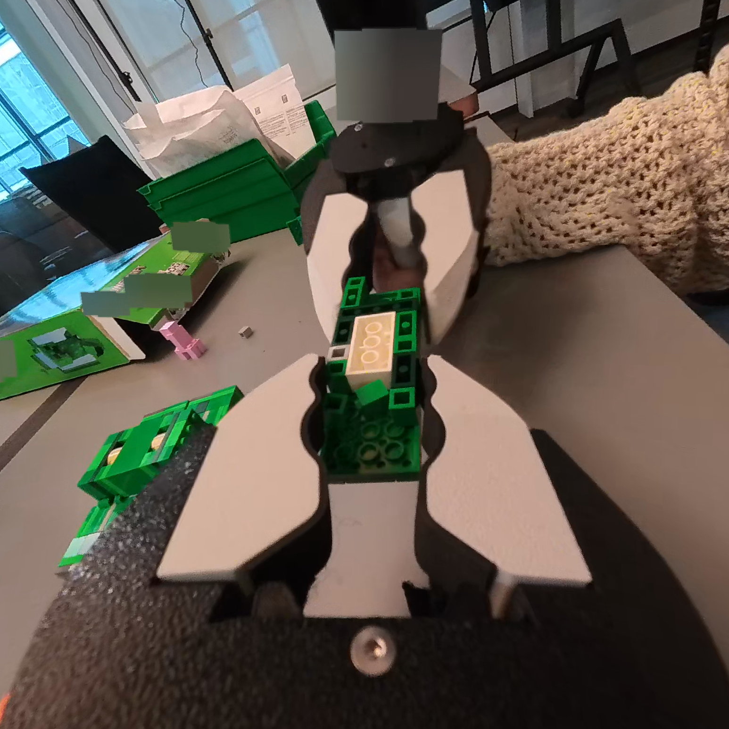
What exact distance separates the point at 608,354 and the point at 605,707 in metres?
0.194

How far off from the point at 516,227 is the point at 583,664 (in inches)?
11.66

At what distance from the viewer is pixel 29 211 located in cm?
336.0

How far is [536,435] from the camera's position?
3.54 inches

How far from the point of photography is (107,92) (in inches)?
141.40

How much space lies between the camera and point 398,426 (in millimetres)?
119

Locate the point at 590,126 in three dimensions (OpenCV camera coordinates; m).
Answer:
(0.162, -0.168, 0.279)

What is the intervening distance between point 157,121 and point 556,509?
0.698 metres

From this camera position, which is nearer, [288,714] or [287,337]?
[288,714]

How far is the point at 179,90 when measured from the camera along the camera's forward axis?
3747 mm

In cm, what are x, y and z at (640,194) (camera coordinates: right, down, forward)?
(19.2, -11.6, 26.8)

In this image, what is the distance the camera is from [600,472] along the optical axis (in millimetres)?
155

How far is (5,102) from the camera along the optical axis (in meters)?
3.692

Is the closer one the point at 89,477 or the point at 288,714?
the point at 288,714

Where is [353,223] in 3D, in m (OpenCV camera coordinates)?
(-0.005, -0.070, 0.196)

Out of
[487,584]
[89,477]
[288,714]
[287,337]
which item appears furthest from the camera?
[287,337]

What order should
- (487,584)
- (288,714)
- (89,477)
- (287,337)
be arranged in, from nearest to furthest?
(288,714), (487,584), (89,477), (287,337)

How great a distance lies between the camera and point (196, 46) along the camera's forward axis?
3.538 metres

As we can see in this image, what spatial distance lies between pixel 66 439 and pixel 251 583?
40.4 centimetres

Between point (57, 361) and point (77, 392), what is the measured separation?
4.8 centimetres

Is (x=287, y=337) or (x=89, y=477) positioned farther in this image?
(x=287, y=337)

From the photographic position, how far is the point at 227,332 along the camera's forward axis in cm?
41.3

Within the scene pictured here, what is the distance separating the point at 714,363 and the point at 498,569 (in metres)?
0.184
